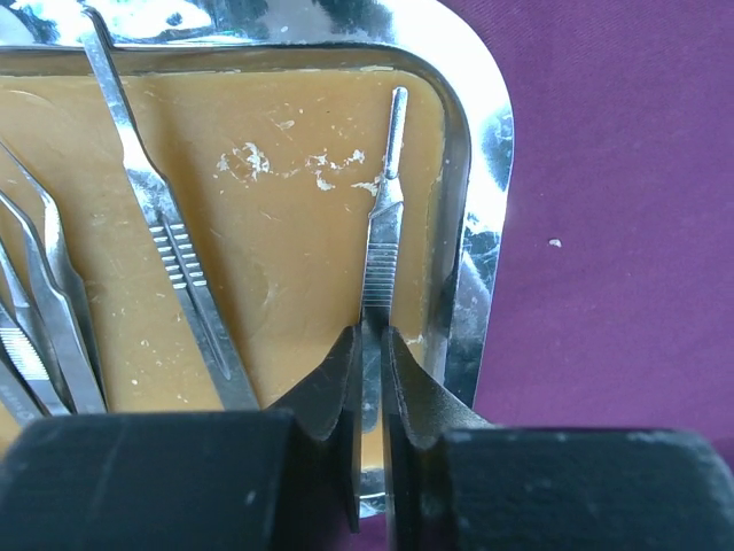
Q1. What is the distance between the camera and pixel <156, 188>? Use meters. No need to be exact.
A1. 0.11

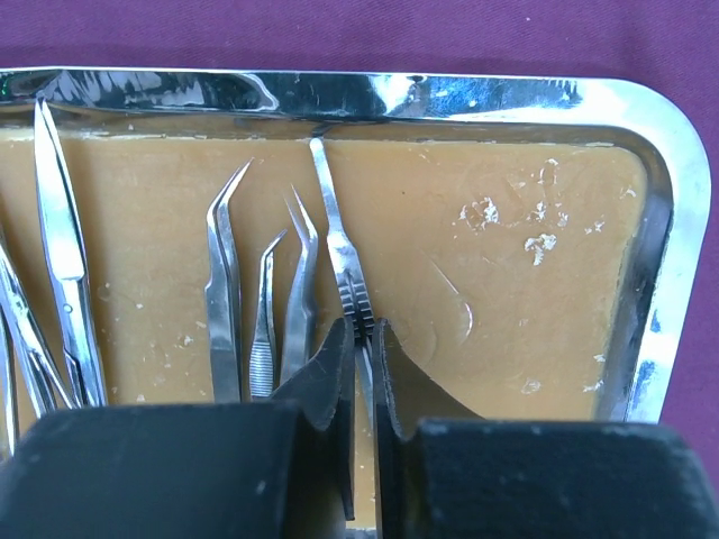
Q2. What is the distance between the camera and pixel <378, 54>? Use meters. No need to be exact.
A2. 0.13

